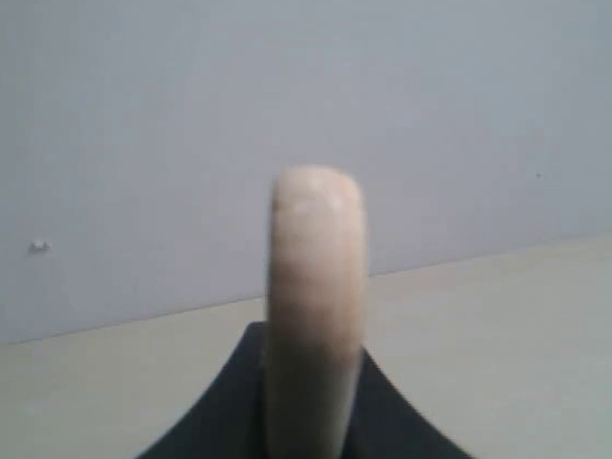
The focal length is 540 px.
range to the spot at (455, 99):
50.0cm.
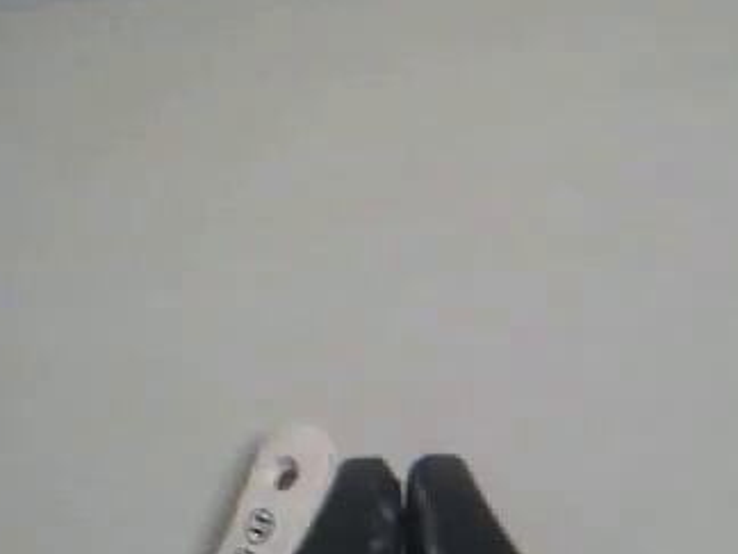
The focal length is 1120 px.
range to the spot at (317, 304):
44.2cm.
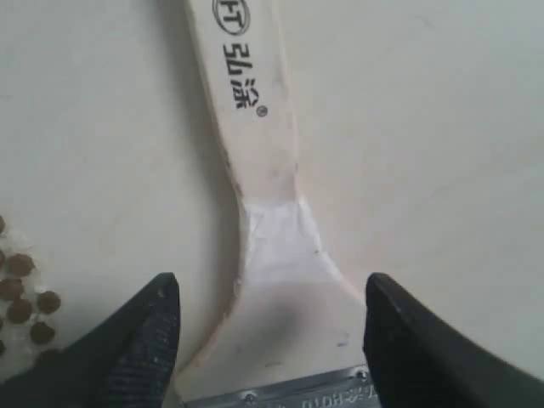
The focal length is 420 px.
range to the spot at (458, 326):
16.2cm.
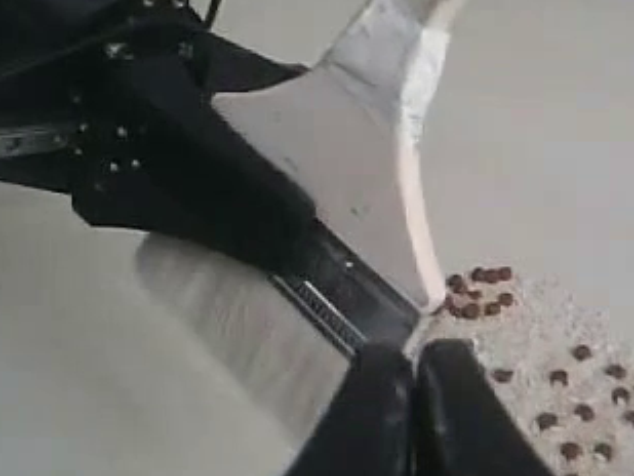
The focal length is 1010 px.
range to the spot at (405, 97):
25.5cm.
